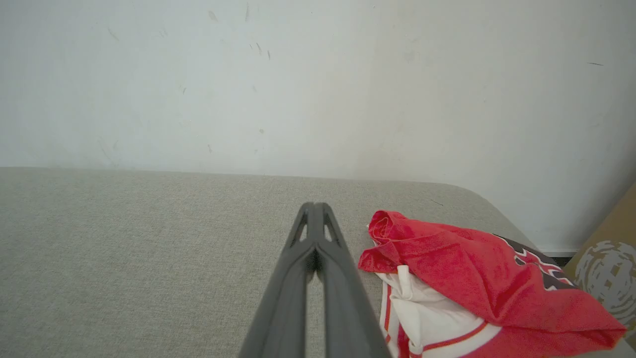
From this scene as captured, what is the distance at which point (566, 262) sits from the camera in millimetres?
696

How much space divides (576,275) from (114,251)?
1.01 metres

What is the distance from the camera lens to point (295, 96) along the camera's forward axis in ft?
1.66

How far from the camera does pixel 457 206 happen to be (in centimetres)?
40.0

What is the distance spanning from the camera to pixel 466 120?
1.700ft

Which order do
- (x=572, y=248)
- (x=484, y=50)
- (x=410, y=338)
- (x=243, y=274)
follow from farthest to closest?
(x=572, y=248)
(x=484, y=50)
(x=243, y=274)
(x=410, y=338)

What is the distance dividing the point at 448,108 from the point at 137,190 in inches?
23.37

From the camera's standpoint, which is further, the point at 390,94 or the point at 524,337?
the point at 390,94

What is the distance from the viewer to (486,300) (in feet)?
0.67

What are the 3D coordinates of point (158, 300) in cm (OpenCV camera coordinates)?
(-14.3, 11.1, 21.8)

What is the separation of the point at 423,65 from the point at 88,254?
58.2 centimetres

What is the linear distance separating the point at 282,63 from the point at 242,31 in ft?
0.30

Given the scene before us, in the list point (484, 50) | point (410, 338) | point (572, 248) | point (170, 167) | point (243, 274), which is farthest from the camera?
point (572, 248)

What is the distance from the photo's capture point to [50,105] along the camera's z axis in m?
0.53

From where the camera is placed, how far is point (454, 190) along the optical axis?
455 millimetres

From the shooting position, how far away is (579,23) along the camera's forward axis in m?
0.42

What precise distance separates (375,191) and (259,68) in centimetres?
32.5

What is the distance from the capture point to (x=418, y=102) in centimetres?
50.4

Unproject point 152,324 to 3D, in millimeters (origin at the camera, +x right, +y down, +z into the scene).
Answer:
(-137, 123, 200)

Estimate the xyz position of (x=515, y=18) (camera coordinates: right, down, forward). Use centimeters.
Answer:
(35.8, -28.7, 42.1)

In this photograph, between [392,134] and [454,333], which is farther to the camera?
[392,134]

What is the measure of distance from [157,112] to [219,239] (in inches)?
15.78

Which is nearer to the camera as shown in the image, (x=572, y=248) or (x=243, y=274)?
(x=243, y=274)
